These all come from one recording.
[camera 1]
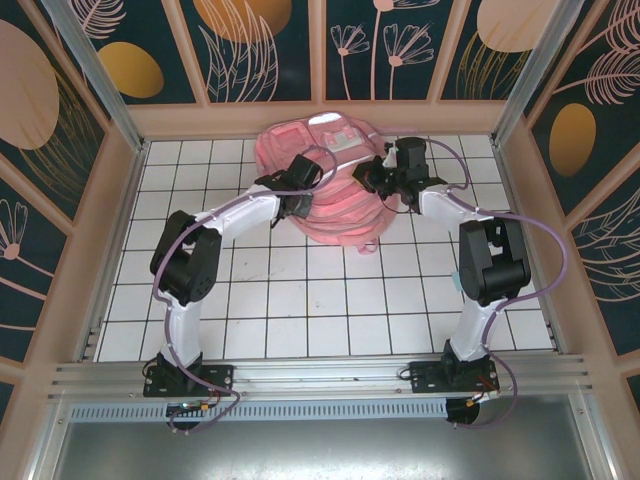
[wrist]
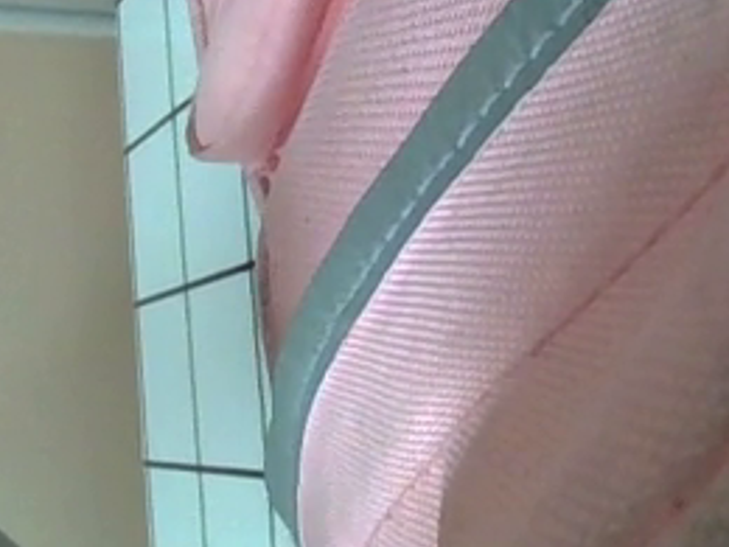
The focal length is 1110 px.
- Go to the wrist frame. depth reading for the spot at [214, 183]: 58 centimetres
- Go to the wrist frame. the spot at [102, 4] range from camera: 78 centimetres
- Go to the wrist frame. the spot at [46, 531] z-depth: 75 centimetres
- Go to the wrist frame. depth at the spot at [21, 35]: 77 centimetres
